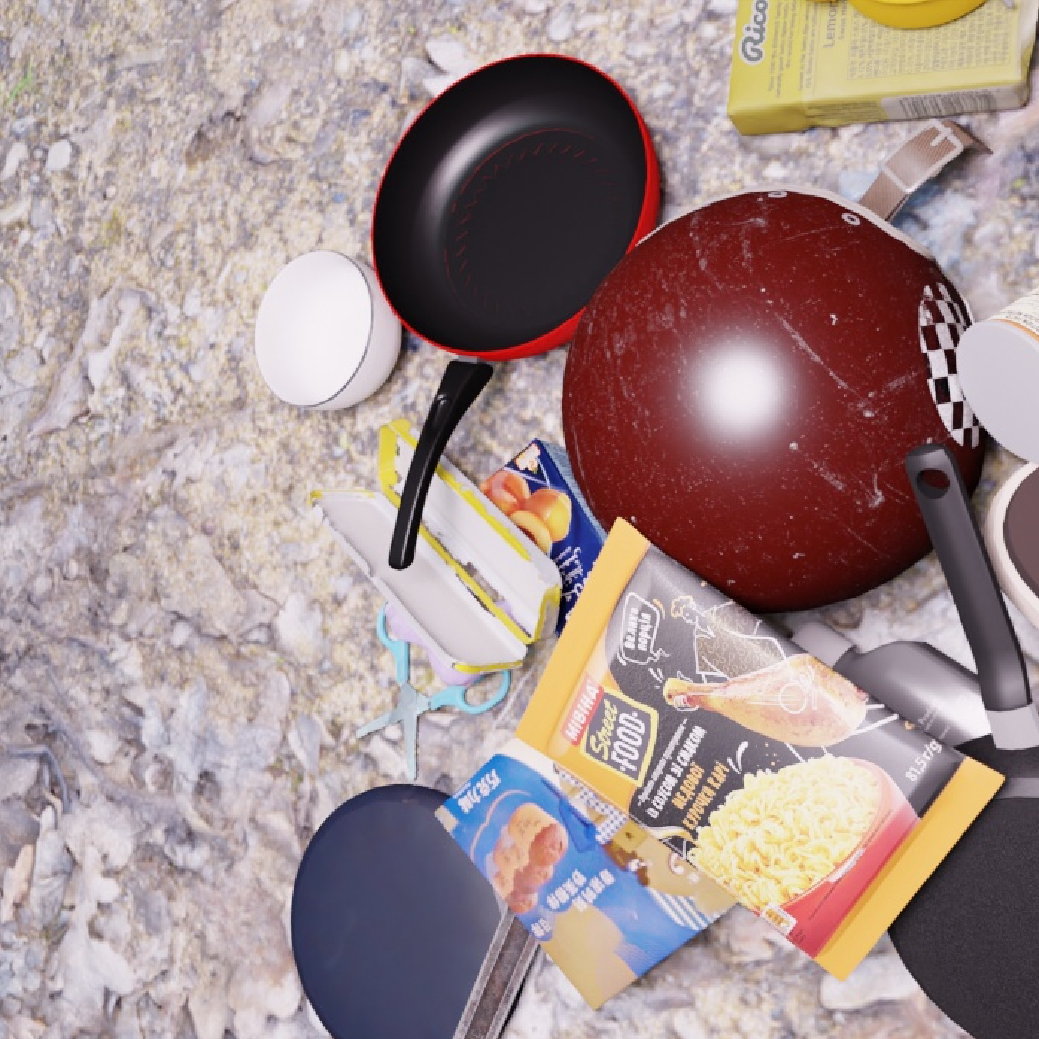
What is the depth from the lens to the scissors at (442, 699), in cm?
96.1
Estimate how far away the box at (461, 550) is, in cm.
90.1
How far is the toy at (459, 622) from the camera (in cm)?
92.8
